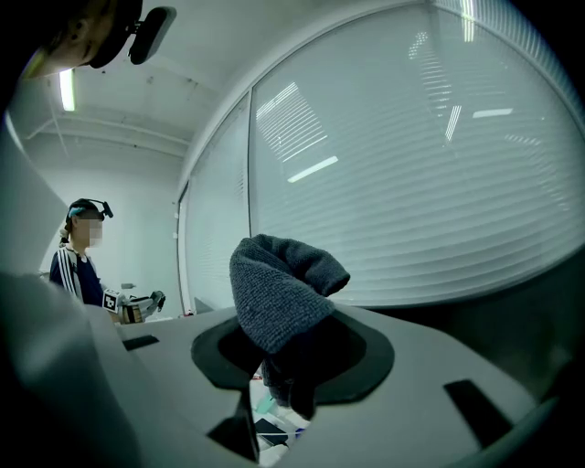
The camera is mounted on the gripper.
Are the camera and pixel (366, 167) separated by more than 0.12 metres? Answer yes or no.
Yes
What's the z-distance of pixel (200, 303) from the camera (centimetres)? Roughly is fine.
84 centimetres
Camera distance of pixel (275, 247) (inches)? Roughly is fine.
4 inches
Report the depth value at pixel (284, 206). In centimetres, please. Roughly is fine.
44 centimetres
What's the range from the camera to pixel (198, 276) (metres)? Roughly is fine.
0.95 metres
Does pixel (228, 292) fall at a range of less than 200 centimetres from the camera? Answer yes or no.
Yes
